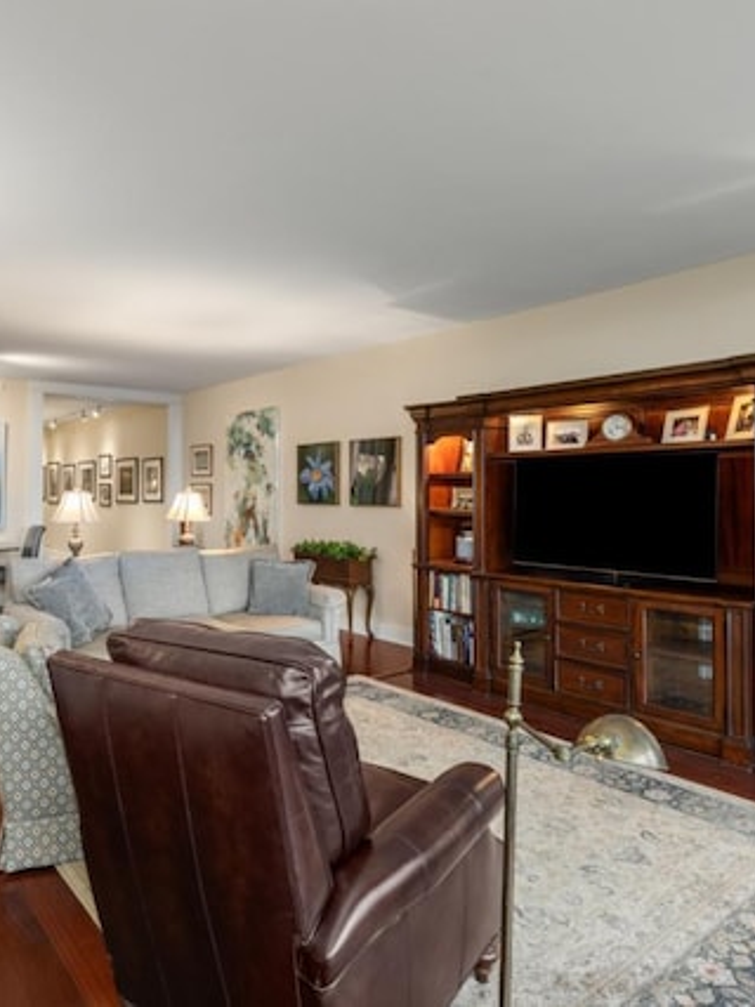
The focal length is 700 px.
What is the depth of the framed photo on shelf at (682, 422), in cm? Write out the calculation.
Opposite edges: (663, 424), (707, 424)
Actual size ≈ 25.3 cm
Size in pixels = 707 − 663 = 44 px
Depth = focal length × actual size ÷ size in pixels = 700 × 25.3 ÷ 44 = 402.5 cm
